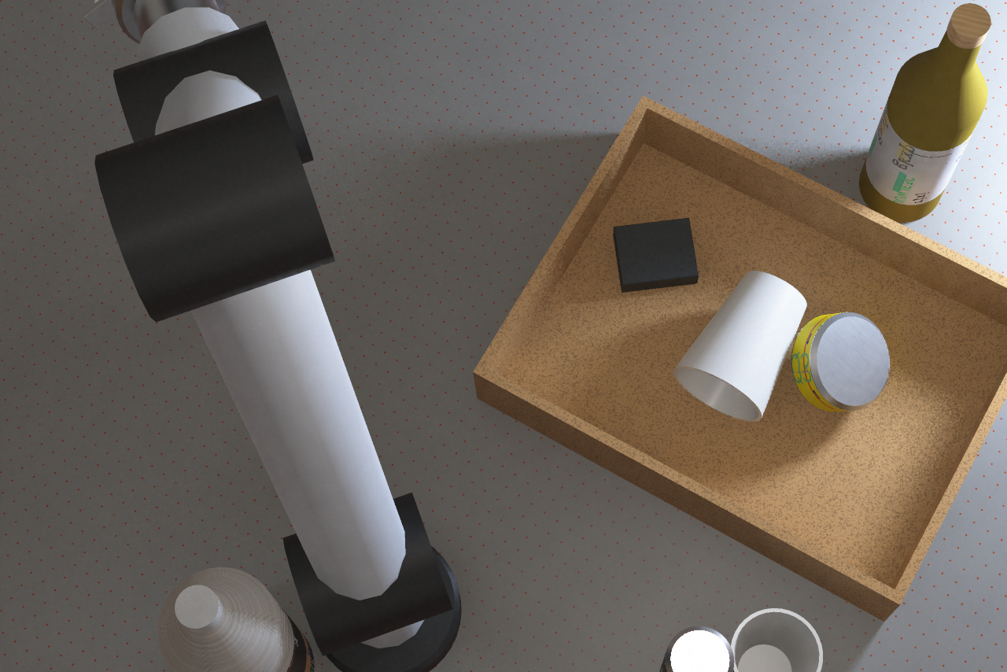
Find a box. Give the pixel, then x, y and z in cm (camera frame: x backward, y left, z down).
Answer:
(655, 255), at (-158.7, -13.7, -7.2)

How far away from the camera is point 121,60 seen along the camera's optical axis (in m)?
1.698

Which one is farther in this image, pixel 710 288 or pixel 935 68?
pixel 710 288

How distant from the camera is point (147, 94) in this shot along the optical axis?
1.125 m

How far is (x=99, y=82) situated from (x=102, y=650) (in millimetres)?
544

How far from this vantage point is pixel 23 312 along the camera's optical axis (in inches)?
63.55

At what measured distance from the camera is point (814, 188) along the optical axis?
5.077 feet

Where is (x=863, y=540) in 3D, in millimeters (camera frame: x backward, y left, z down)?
(-1515, -309, 175)

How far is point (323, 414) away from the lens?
1111 millimetres

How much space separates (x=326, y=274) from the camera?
1.617 m

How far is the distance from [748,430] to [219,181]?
0.737 metres

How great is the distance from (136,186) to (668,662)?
62.6 centimetres

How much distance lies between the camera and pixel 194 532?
5.053 feet

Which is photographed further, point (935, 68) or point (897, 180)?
point (897, 180)

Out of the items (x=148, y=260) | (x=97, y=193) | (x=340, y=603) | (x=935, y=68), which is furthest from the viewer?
(x=97, y=193)

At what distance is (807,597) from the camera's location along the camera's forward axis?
4.932 ft

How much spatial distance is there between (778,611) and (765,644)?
89 millimetres

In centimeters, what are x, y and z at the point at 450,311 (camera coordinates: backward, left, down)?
(-160.1, 4.8, -2.2)

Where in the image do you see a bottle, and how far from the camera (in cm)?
[927,122], 143.6 cm
